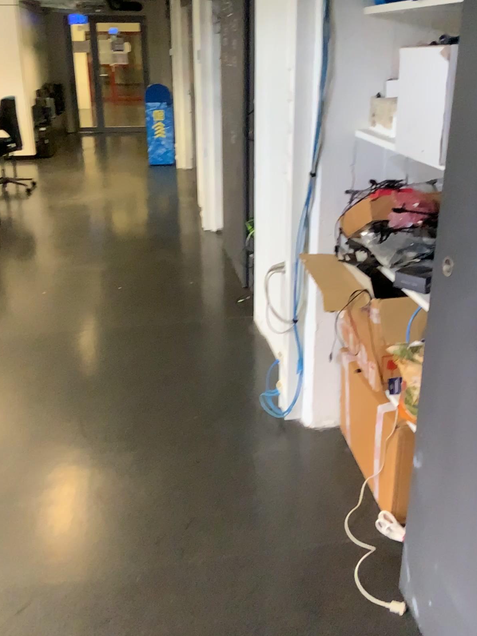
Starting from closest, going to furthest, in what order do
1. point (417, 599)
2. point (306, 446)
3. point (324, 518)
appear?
1. point (417, 599)
2. point (324, 518)
3. point (306, 446)

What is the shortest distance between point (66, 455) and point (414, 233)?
161cm

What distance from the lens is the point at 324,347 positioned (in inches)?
104

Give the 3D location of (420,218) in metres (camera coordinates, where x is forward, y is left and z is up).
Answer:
(2.11, -0.61, 0.33)

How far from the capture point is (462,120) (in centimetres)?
134

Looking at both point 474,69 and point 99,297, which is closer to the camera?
point 474,69

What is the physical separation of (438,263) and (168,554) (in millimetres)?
1263

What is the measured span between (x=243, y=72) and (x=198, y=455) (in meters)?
2.33

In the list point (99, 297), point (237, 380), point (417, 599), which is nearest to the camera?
point (417, 599)

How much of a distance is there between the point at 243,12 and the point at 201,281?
5.85ft

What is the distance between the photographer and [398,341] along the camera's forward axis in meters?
1.94

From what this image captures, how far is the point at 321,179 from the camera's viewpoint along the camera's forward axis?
2381mm

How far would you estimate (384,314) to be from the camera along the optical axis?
2013 mm

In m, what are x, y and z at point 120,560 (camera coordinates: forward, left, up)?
(2.08, 0.38, -0.77)

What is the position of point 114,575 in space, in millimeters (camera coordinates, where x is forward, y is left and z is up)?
(2027, 385, -798)

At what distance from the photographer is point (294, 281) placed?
2582 millimetres

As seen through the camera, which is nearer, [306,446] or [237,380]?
[306,446]

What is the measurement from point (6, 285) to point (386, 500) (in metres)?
3.17

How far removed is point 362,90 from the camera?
222cm

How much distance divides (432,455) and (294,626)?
0.65 metres

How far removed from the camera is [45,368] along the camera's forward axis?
3.31 metres

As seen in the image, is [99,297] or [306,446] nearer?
[306,446]

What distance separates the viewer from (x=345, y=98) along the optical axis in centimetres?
224
